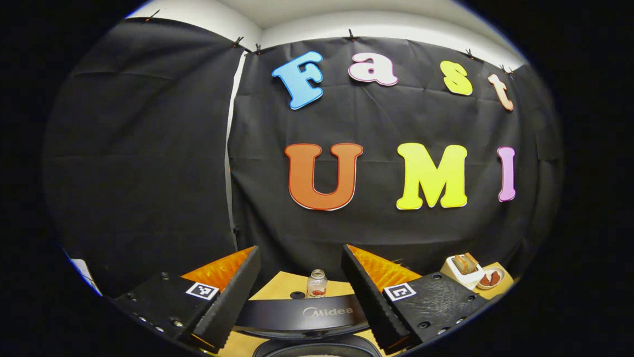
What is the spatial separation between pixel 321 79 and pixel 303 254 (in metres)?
0.87

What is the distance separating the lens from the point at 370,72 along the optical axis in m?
0.62

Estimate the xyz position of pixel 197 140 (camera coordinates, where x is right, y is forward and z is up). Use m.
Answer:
(-0.501, 0.595, 0.177)

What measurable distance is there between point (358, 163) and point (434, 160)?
1.013ft

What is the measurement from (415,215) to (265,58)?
114.7cm

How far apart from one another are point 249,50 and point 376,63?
29.86 inches

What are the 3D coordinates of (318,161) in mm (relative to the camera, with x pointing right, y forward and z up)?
(8, 673, 74)

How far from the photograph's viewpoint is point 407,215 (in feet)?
1.96

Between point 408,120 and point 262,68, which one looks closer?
point 408,120

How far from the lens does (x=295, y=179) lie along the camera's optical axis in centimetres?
69.0

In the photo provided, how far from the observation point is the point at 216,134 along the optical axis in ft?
2.19

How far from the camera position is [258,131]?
717mm

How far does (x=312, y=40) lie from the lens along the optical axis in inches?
26.41

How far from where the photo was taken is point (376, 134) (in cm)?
62.6

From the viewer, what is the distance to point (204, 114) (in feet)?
1.98

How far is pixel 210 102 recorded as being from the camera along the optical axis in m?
0.61

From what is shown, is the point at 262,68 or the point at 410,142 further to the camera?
the point at 262,68

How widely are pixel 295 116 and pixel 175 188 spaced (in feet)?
2.01

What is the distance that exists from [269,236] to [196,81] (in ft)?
2.85

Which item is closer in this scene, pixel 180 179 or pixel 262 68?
pixel 180 179

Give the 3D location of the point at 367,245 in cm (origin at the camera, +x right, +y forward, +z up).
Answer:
(20.4, 63.2, -30.5)
